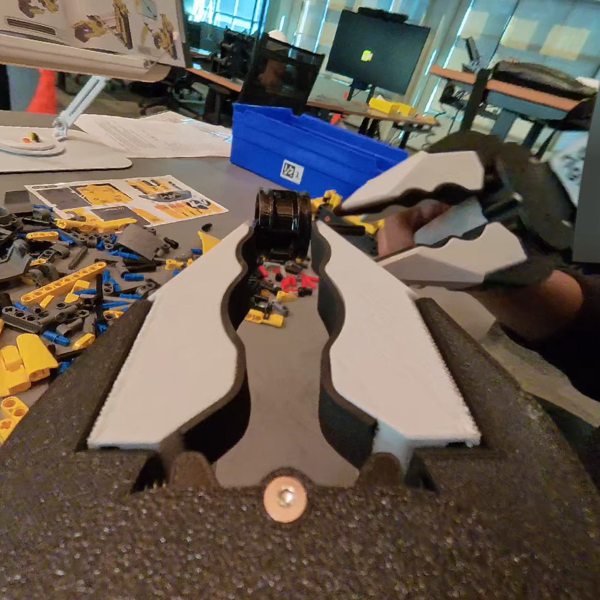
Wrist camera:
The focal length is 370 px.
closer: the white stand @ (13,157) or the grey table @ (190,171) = the white stand
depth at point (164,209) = 44 centimeters
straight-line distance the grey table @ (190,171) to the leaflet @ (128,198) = 17 centimeters
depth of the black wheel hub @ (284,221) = 14 centimeters
